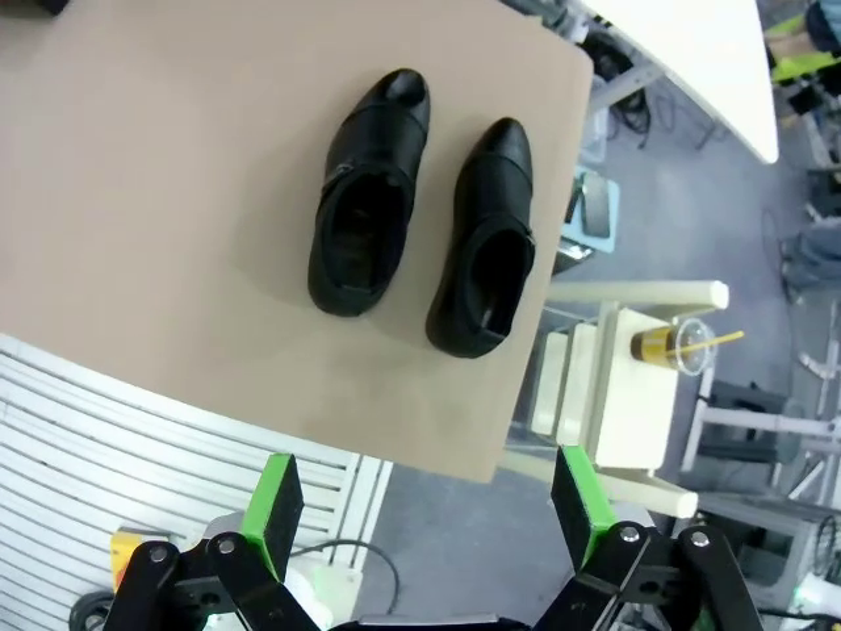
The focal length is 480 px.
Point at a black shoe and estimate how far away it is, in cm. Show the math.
Pixel: (365, 204)
Endpoints: (324, 182), (413, 200)
Apparent size = sqrt((413 - 324)**2 + (200 - 182)**2) = 91 px
Actual size ~ 7.9 cm
Distance = focal length * actual size / apparent size = 480 * 7.9 / 91 = 41.7 cm
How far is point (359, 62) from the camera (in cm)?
47.4
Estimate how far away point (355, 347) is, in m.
0.47
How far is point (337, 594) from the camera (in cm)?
57.0
